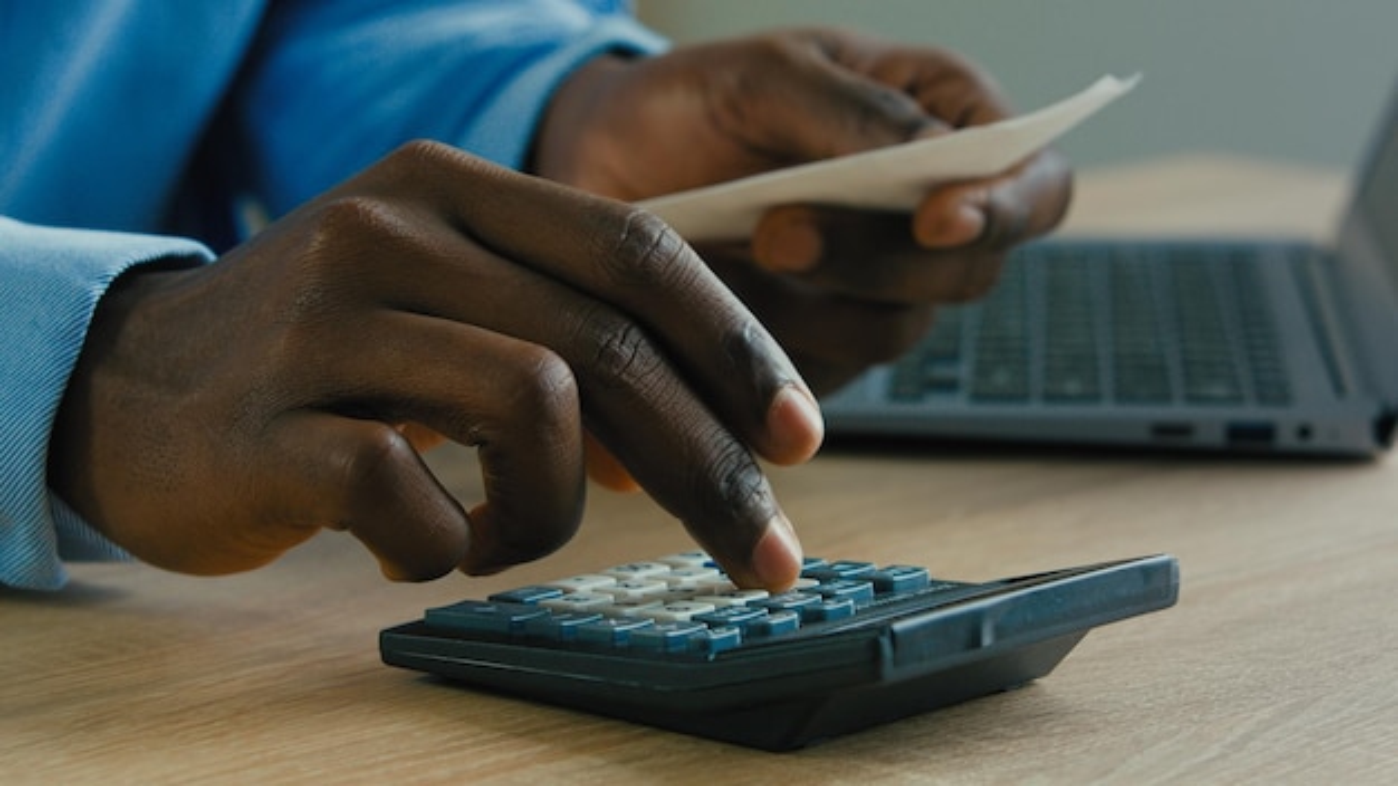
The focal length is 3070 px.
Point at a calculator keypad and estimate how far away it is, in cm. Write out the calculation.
Position in the image: (680, 606)
Edge pixels: (425, 619), (956, 583)
Span in the image = sqrt((956 - 425)^2 + (619 - 583)^2) = 532 px
Actual span: about 9.6 cm
Depth = focal length * actual span / span in the image = 3070 * 9.6 / 532 = 55.4 cm
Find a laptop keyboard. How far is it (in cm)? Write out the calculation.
Position in the image: (1108, 333)
Edge pixels: (894, 369), (1269, 320)
Span in the image = sqrt((1269 - 894)^2 + (369 - 320)^2) = 378 px
Actual span: about 11.1 cm
Depth = focal length * actual span / span in the image = 3070 * 11.1 / 378 = 90.2 cm
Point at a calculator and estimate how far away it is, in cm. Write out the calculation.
Position in the image: (776, 639)
Edge pixels: (387, 659), (1178, 592)
Span in the image = sqrt((1178 - 387)^2 + (659 - 592)^2) = 794 px
Actual span: about 13.6 cm
Depth = focal length * actual span / span in the image = 3070 * 13.6 / 794 = 52.6 cm
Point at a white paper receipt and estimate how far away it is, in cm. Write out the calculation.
Position in the image: (881, 170)
Edge pixels: (671, 224), (1135, 85)
Span in the image = sqrt((1135 - 671)^2 + (224 - 85)^2) = 484 px
Actual span: about 11.4 cm
Depth = focal length * actual span / span in the image = 3070 * 11.4 / 484 = 72.3 cm
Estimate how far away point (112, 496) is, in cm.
60.8
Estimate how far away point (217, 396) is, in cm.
57.6
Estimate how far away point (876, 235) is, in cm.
81.0
